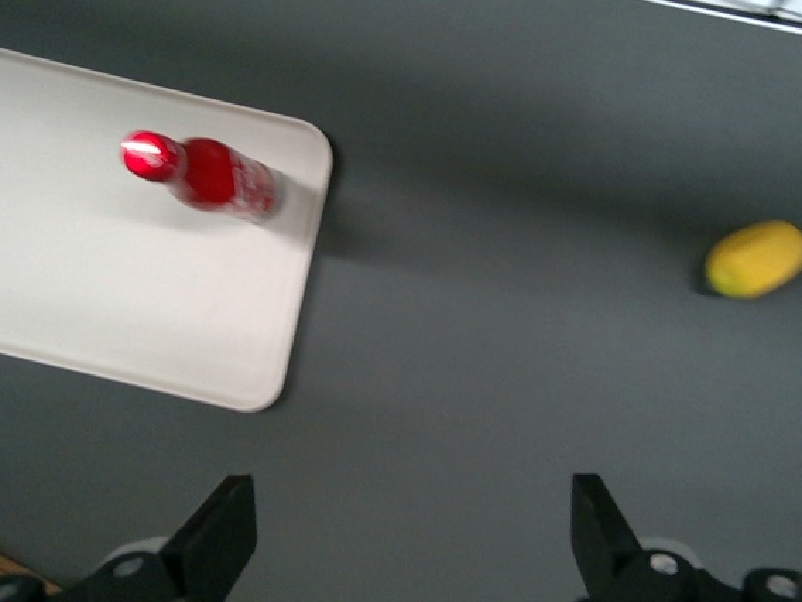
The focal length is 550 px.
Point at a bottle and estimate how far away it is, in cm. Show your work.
Position in the image: (206, 175)
Edge pixels: (185, 203), (216, 141)
Size in pixels = √((216 − 185)² + (203 − 141)²) = 69 px
True size ≈ 4.7 cm
Depth = focal length × true size ÷ size in pixels = 550 × 4.7 ÷ 69 = 37.5 cm
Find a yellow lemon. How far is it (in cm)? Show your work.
Position in the image: (760, 257)
Edge pixels: (742, 230), (772, 289)
Size in pixels = √((772 − 742)² + (289 − 230)²) = 66 px
True size ≈ 5.7 cm
Depth = focal length × true size ÷ size in pixels = 550 × 5.7 ÷ 66 = 47.5 cm
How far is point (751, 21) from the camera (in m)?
0.49
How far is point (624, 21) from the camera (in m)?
0.49
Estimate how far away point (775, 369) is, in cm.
50.5
